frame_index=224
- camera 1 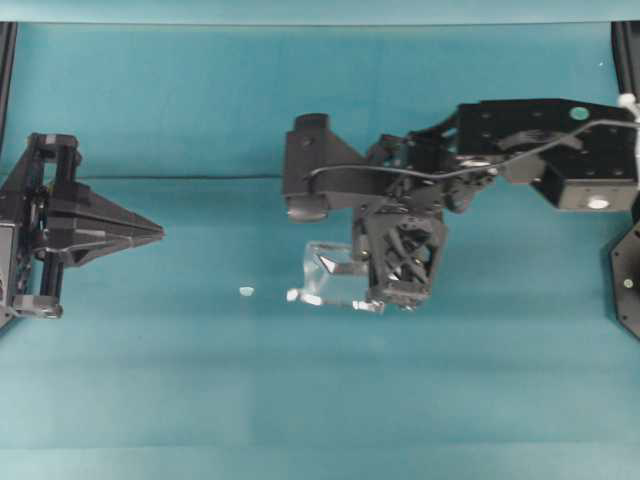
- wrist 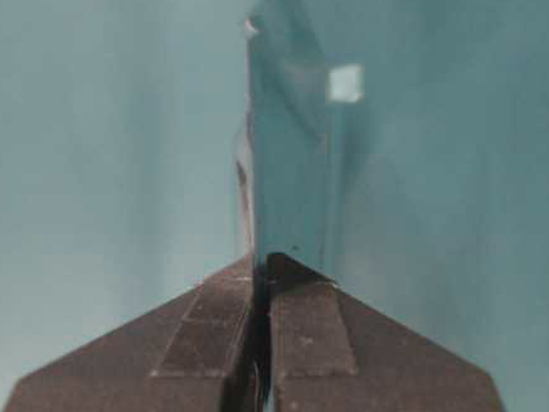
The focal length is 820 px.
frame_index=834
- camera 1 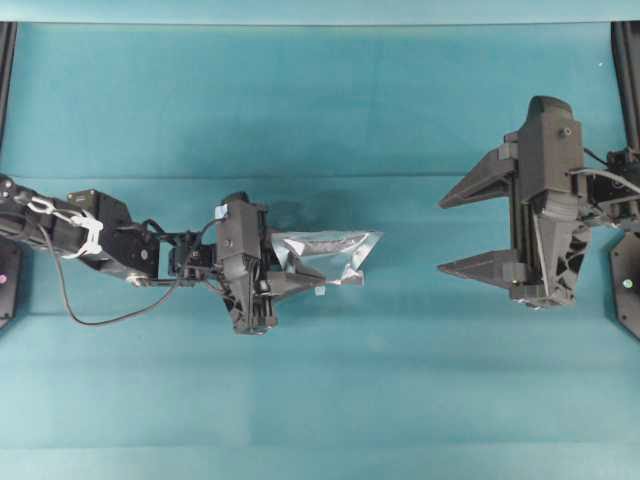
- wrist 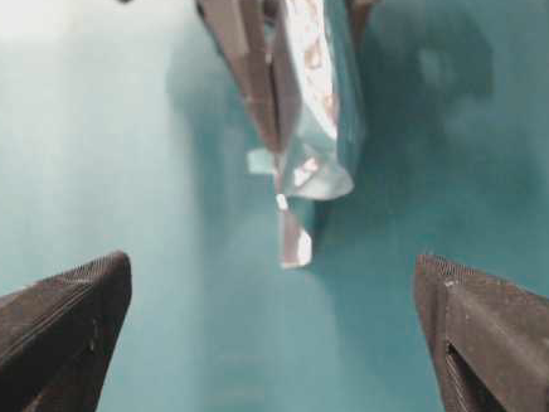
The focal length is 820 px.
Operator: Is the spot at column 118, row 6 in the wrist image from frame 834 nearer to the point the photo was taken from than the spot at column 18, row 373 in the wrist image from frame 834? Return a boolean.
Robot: false
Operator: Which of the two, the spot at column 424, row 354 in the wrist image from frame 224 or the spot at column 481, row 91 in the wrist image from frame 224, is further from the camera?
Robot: That's the spot at column 481, row 91 in the wrist image from frame 224.
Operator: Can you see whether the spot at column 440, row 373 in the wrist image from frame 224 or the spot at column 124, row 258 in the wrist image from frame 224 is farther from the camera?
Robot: The spot at column 124, row 258 in the wrist image from frame 224 is further away.
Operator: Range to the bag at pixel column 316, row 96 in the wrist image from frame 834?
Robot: Estimated at 260 mm.
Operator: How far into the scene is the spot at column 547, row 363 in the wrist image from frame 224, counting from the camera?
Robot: 331 mm or so.
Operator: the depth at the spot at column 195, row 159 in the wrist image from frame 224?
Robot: 338 mm from the camera.
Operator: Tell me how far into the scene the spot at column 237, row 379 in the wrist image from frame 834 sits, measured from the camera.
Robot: Estimated at 355 mm.
